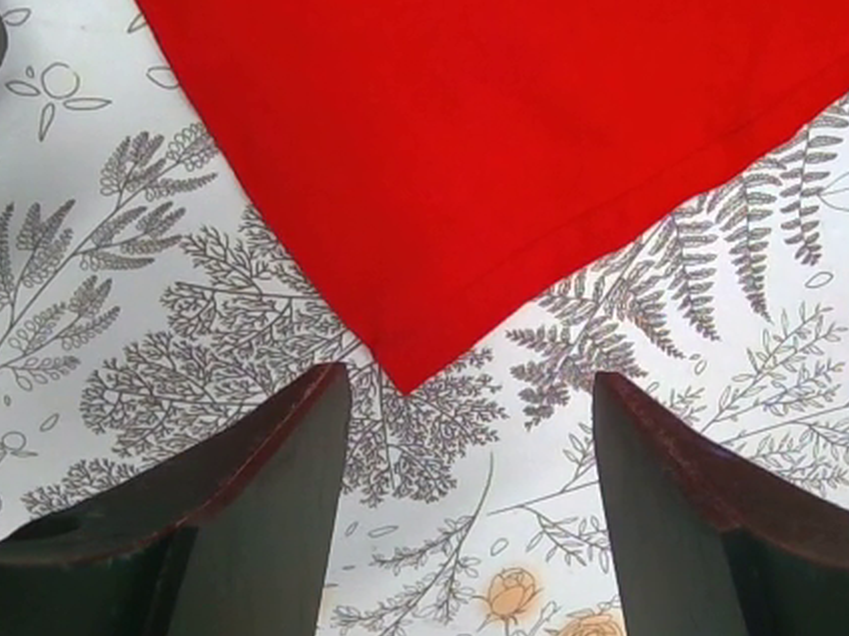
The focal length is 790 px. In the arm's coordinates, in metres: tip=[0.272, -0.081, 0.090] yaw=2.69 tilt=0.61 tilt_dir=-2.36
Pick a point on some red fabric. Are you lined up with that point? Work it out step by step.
Red fabric: at (471, 35)
Spot straight below the gripper: (413, 279)
Gap right in the image ≈ 0.016 m
Gap up in the image ≈ 0.064 m
Image right, in the arm's axes = (cos(yaw), sin(yaw)) = (cos(2.69), sin(2.69)) = (-0.900, 0.436)
Image up, in the arm's axes = (-sin(yaw), cos(yaw)) = (-0.436, -0.900)
Move = gap right · image right + gap up · image up = 0.016 · (-0.900, 0.436) + 0.064 · (-0.436, -0.900) = (-0.042, -0.051) m
Target = tip + move = (0.272, -0.081) + (-0.042, -0.051) = (0.230, -0.132) m
Distance to move = √((-0.042)² + (-0.051)²) = 0.066 m
Lined up (within 0.02 m)? 0.066 ≥ 0.02, so no
